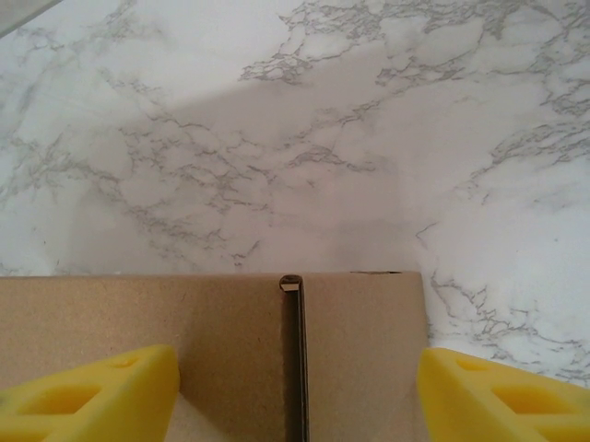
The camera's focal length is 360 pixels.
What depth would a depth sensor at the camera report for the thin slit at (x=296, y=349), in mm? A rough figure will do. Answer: 87 millimeters.
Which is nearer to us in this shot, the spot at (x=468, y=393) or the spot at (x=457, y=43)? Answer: The spot at (x=468, y=393).
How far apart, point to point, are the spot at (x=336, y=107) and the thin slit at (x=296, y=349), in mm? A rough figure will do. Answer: 204 millimeters.
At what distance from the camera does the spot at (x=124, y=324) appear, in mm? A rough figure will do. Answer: 106 millimeters.
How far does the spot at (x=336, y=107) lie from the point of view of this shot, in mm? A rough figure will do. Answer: 254 millimeters.
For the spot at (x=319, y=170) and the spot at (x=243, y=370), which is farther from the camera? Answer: The spot at (x=319, y=170).
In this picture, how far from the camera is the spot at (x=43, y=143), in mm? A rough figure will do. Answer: 438 millimeters.
